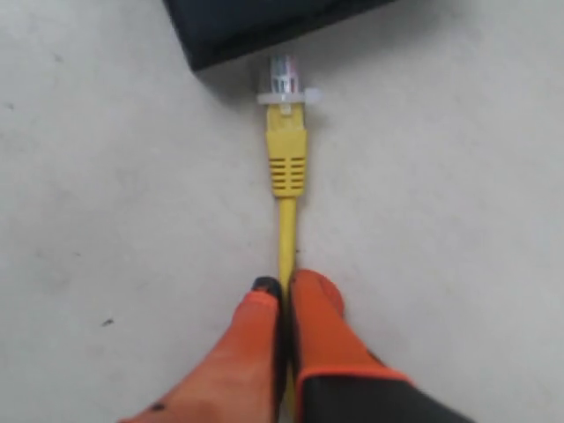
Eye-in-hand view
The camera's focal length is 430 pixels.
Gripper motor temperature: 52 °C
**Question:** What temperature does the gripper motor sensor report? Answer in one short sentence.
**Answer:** The gripper motor temperature is 52 °C.

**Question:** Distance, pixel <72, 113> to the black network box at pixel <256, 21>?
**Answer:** 5.7 cm.

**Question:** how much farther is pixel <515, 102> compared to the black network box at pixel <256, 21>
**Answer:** 3.4 cm.

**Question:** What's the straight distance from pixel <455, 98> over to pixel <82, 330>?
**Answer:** 12.8 cm.

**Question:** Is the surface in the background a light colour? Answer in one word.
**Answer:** Yes

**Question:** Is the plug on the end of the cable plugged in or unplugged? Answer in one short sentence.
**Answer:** The plug is unplugged.

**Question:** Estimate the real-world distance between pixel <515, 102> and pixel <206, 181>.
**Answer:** 9.9 cm.

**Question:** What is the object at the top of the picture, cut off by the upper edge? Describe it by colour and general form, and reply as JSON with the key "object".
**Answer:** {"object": "black box"}

